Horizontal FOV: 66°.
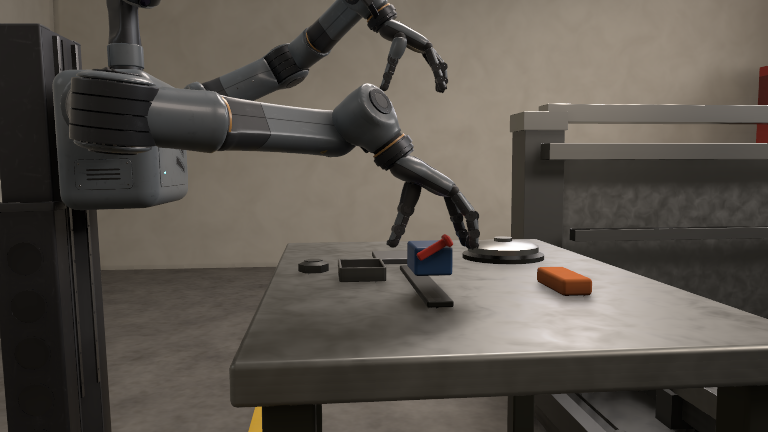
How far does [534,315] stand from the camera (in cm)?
82.5

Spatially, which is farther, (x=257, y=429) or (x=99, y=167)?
(x=257, y=429)

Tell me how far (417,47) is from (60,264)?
793 mm

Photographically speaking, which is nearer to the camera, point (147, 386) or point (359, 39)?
point (147, 386)

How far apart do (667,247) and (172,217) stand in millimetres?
4690

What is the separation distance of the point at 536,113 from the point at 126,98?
7.149ft

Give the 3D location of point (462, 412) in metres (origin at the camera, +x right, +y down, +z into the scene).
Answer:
(0.327, 0.820, 2.488)

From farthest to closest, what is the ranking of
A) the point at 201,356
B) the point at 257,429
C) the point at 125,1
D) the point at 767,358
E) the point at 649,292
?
the point at 201,356 > the point at 257,429 > the point at 125,1 > the point at 649,292 > the point at 767,358

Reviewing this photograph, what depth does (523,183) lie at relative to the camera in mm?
2637

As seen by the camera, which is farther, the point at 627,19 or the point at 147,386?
the point at 627,19

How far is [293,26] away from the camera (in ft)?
19.45

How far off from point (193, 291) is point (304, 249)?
3.73 metres

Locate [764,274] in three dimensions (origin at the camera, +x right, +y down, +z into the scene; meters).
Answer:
(1.806, 0.278, 2.832)

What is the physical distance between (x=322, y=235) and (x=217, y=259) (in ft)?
3.56

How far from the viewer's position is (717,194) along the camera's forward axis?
2774mm

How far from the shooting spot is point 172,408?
253.9 centimetres

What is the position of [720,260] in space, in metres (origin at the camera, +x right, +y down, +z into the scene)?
(1.581, 0.209, 2.803)

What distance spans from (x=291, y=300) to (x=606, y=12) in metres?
6.28

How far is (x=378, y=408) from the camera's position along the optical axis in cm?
253.2

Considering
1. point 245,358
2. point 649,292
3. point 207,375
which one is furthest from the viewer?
point 207,375

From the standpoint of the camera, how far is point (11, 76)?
1.05 m

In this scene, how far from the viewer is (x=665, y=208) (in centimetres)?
275.4

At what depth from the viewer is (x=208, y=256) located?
6.03 metres
